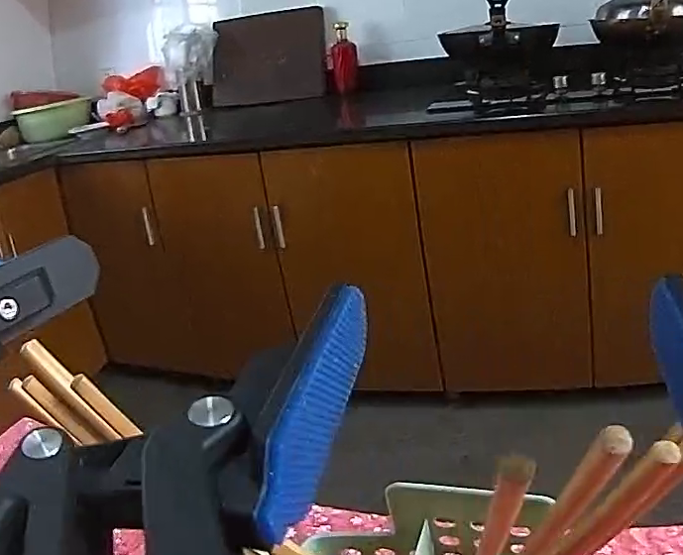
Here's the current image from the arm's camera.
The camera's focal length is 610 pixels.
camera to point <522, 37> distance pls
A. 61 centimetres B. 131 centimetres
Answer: B. 131 centimetres
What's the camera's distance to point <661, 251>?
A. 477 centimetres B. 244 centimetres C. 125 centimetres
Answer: C. 125 centimetres
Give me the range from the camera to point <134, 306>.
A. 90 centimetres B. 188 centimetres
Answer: B. 188 centimetres
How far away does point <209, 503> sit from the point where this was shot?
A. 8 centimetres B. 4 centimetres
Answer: A. 8 centimetres
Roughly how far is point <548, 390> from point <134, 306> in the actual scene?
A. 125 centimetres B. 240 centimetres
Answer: A. 125 centimetres
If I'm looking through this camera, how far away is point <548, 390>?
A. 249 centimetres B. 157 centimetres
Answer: B. 157 centimetres
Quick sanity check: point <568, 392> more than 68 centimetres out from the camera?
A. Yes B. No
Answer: A. Yes
